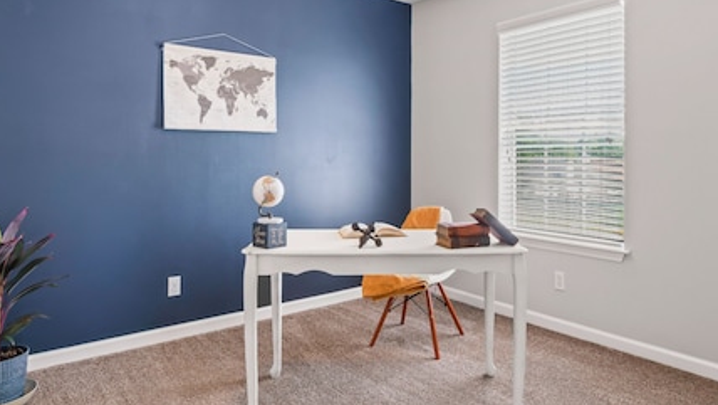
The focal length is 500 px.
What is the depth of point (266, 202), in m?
2.168
